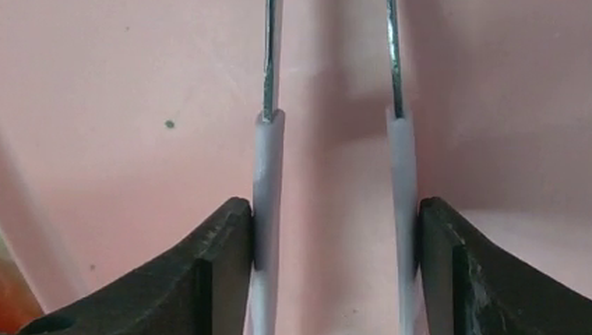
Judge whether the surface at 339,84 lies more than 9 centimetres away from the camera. Yes.
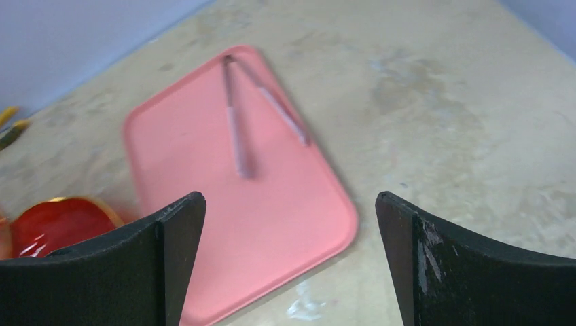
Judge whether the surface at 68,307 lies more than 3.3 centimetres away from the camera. Yes.
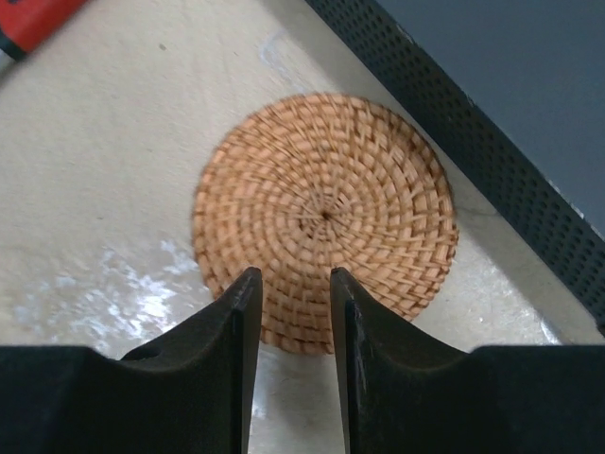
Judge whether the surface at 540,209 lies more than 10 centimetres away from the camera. Yes.
